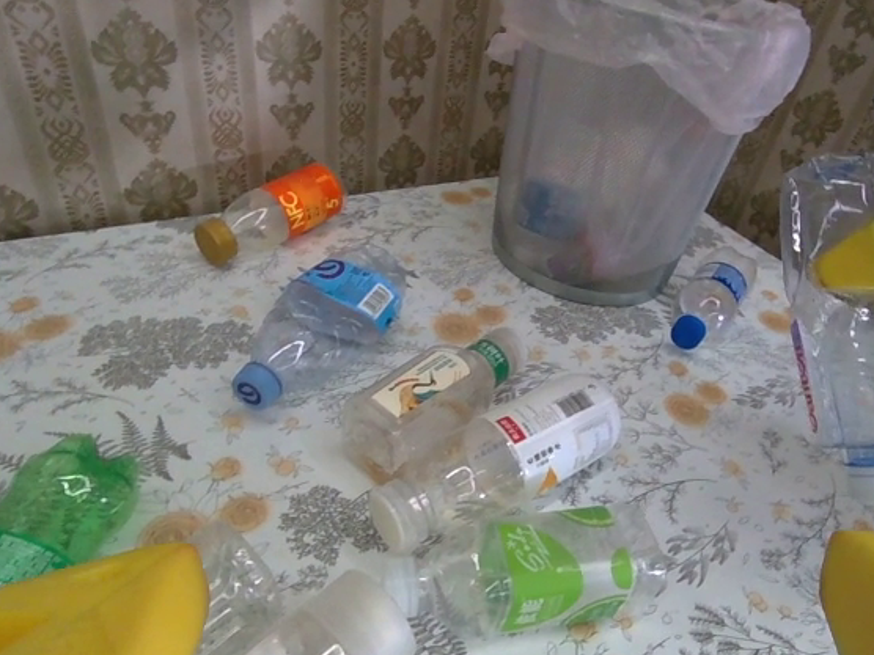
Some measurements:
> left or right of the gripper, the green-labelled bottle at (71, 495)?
left
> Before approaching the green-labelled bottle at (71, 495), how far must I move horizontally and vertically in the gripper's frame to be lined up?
left by 9 inches / down by 6 inches
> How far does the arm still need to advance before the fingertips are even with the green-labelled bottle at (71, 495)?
around 7 inches
